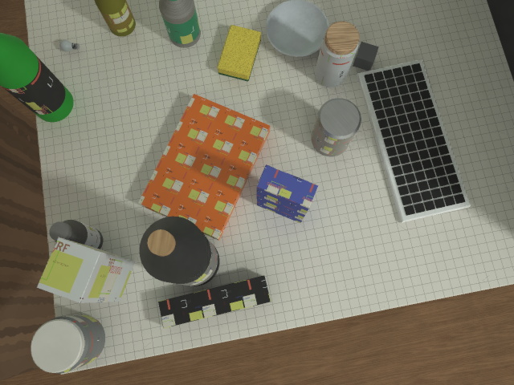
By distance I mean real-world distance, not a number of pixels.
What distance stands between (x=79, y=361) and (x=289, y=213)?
16.19 inches

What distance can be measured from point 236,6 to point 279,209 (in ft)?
1.450

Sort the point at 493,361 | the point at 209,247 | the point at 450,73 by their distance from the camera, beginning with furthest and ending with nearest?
the point at 493,361, the point at 450,73, the point at 209,247

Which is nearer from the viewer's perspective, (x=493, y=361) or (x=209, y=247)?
(x=209, y=247)

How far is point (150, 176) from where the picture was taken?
893 millimetres

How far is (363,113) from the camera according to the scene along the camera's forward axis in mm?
918

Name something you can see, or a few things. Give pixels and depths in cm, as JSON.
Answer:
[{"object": "box", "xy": [214, 301], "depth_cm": 80.4}, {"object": "block", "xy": [365, 56], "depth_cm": 90.5}]

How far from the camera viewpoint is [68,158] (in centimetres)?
90.1

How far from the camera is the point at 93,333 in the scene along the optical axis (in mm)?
773

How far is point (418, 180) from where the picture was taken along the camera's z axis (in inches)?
34.30

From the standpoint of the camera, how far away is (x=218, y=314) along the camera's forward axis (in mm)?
799

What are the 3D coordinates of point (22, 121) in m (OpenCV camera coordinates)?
(-0.741, -0.225, 1.502)

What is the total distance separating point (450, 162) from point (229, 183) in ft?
1.349

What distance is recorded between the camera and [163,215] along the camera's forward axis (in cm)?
87.6

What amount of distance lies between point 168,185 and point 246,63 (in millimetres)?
279

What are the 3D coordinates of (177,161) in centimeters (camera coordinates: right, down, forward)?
(-14.4, -5.6, 86.5)

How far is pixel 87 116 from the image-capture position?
919mm

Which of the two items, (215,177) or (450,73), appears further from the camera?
(450,73)
